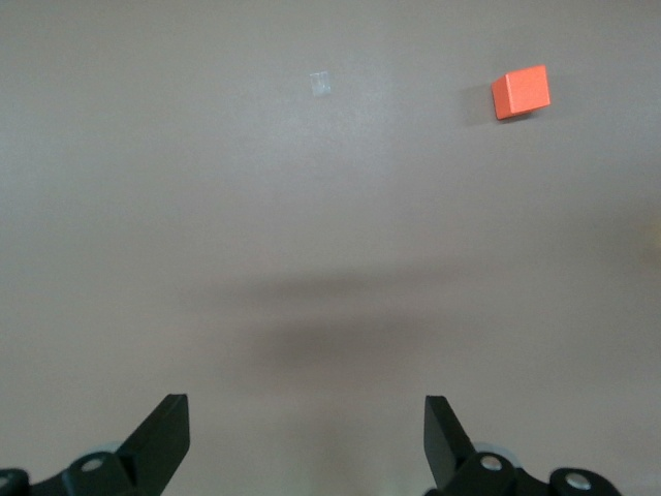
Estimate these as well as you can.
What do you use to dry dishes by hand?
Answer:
a dish towel
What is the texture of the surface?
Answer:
smooth and slightly shiny
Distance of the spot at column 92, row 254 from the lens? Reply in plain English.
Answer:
Maybe 57.3 cm.
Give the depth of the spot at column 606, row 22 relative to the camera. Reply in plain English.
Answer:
It's roughly 52.0 cm from the lens.
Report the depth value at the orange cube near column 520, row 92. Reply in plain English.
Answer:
49.1 cm.
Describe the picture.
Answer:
An orange-red cube sits on a plain grey surface near a small pale square patch, with two black gripper fingers at the bottom edge.
